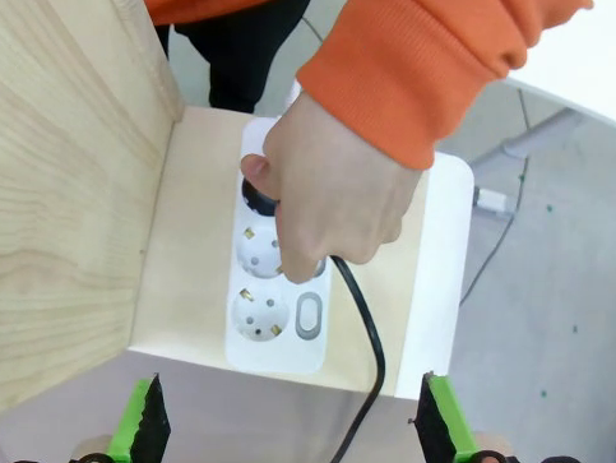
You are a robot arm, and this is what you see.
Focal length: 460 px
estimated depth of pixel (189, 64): 50.3 inches
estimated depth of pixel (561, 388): 52.4 inches
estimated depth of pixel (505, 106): 56.6 inches
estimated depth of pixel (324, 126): 8.1 inches
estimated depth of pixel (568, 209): 55.5 inches
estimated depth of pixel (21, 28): 4.6 inches
